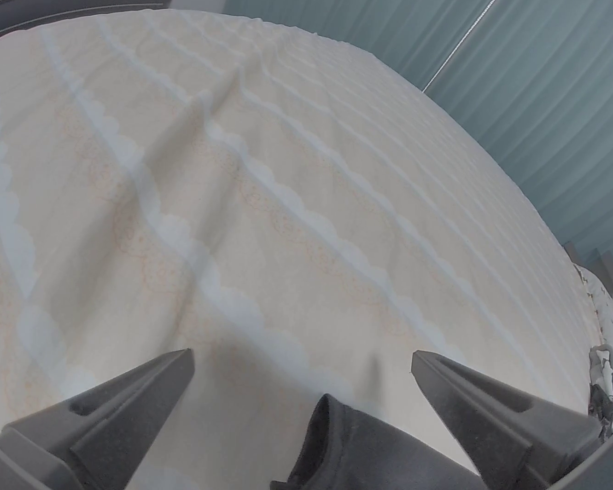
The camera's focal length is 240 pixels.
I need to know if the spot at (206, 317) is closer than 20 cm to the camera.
yes
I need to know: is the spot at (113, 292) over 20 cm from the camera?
no
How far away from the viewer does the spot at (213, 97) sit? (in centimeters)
Its depth is about 17.0 cm.
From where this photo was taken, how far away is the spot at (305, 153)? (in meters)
Somewhere near 0.196 m.
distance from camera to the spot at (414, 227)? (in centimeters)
Close to 21.2 cm.
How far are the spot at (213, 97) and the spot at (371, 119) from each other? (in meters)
~0.240 m
